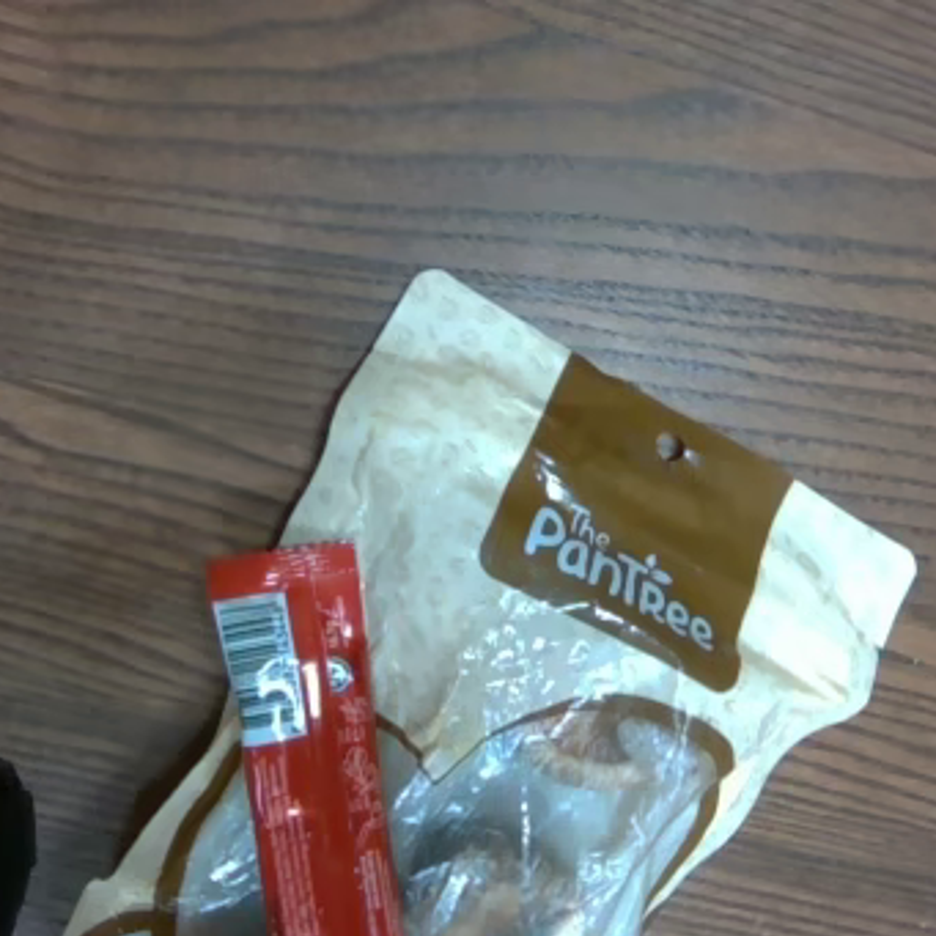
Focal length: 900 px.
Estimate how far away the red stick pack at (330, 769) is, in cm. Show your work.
Actual span ≈ 2.8 cm
Opposite edges: (248, 781), (378, 763)
Span in the image = sqrt((378 - 248)^2 + (781 - 763)^2) = 131 px
Depth = focal length * actual span / span in the image = 900 * 2.8 / 131 = 19.2 cm
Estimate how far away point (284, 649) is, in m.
0.197
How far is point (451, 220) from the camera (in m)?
0.224
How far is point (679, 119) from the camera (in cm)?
23.2
